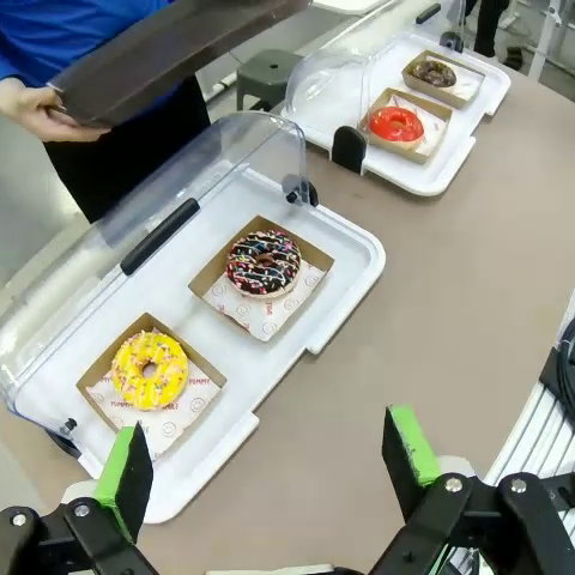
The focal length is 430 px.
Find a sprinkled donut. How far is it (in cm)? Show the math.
Pixel: (264, 260)
Edge pixels: (228, 264), (300, 264)
Span in the image = 300 - 228 = 72 px
Physical span: about 9.0 cm
Distance = focal length * physical span / span in the image = 430 * 9.0 / 72 = 53.8 cm
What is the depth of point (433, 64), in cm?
72.2
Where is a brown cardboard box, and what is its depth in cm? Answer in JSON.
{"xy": [442, 113], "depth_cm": 66.4}
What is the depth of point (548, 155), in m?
0.632
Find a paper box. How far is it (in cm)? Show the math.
Pixel: (264, 318)
Edge pixels: (222, 248), (303, 304)
Span in the image = sqrt((303 - 222)^2 + (304 - 248)^2) = 98 px
Physical span: about 13.0 cm
Distance = focal length * physical span / span in the image = 430 * 13.0 / 98 = 57.0 cm
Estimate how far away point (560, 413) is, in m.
0.563
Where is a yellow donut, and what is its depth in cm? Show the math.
Pixel: (149, 347)
Edge pixels: (123, 397), (177, 343)
Span in the image = sqrt((177 - 123)^2 + (397 - 343)^2) = 76 px
Physical span: about 9.1 cm
Distance = focal length * physical span / span in the image = 430 * 9.1 / 76 = 51.5 cm
